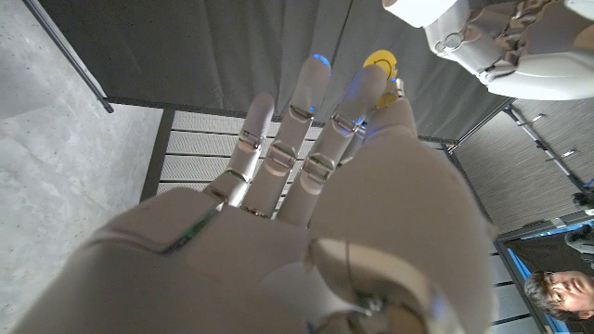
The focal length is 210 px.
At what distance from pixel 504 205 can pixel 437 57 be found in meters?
2.157

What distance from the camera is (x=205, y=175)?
140.8 centimetres

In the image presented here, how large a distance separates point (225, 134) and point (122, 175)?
27.57 inches

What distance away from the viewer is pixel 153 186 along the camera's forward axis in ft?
4.283

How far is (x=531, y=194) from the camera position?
1.848 metres

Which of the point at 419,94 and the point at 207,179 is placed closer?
the point at 419,94

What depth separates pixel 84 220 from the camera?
84.4 centimetres

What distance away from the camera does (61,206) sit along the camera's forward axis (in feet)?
2.396

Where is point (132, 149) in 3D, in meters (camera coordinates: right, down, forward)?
(-0.948, -0.128, 1.160)

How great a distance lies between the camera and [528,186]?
1855 millimetres

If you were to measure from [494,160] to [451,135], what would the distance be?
5.083ft

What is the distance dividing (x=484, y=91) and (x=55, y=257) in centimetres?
168.7

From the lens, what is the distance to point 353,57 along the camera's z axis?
664mm

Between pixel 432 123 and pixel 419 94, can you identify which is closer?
pixel 419 94

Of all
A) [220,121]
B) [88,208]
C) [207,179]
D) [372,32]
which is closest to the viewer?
[372,32]

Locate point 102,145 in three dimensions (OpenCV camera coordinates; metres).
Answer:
(-0.885, -0.120, 0.921)

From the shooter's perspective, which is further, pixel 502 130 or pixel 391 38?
pixel 502 130

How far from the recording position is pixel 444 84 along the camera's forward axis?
0.775 m

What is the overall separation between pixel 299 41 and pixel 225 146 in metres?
1.103

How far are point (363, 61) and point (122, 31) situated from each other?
0.702m

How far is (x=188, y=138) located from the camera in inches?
59.98

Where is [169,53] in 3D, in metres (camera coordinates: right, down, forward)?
(-0.395, -0.336, 0.620)

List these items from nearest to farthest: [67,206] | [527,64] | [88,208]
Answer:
[527,64] → [67,206] → [88,208]
